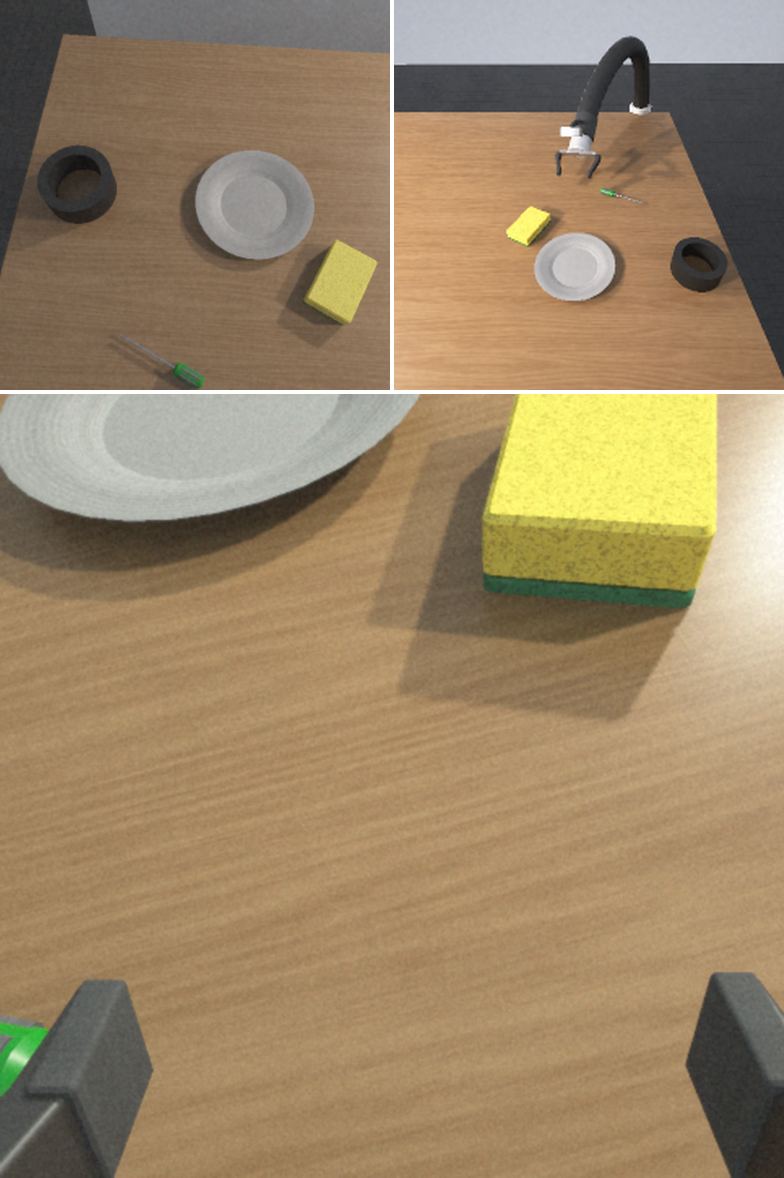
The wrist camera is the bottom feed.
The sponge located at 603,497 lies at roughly 192mm from the camera.
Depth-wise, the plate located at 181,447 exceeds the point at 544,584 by 66mm.
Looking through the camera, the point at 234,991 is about 159mm away.
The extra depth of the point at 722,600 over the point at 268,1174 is 67mm.
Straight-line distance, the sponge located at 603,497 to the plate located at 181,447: 174mm.
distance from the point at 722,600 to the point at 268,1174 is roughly 194mm
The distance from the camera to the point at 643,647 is 198mm.
